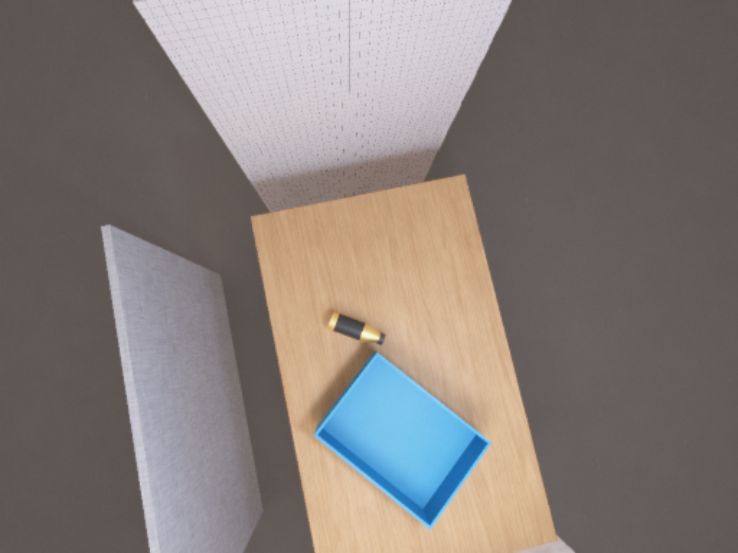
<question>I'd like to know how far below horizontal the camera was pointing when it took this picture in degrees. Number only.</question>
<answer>82</answer>
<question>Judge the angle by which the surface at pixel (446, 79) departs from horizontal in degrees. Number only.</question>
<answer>90</answer>
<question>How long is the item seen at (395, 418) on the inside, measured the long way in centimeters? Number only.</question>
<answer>32.0</answer>
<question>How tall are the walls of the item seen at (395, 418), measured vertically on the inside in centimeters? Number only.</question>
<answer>9.5</answer>
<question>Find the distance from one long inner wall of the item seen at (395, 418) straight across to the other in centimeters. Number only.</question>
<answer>22.2</answer>
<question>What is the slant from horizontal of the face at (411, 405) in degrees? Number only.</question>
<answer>0</answer>
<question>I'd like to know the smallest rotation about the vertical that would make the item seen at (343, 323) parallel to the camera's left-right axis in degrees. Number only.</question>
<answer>20</answer>
